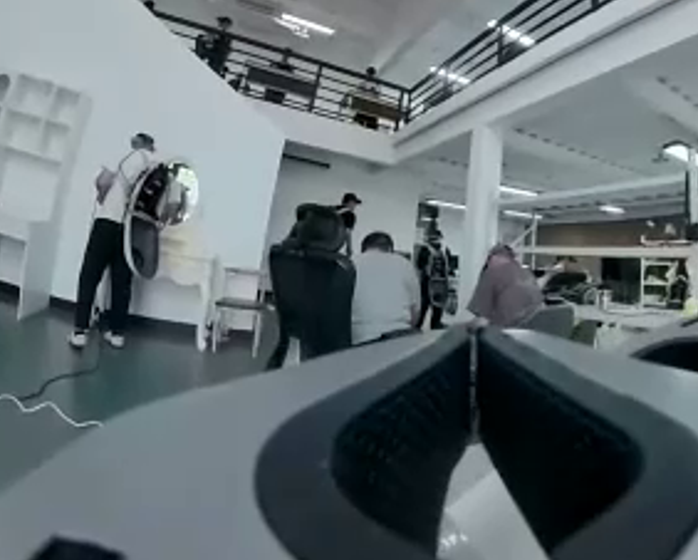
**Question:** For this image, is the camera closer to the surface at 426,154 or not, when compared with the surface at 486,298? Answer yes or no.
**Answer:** no

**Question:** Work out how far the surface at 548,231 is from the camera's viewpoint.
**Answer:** 19.4 feet

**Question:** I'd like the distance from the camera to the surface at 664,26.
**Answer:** 4.4 feet

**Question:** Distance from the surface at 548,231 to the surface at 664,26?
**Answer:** 16.0 feet

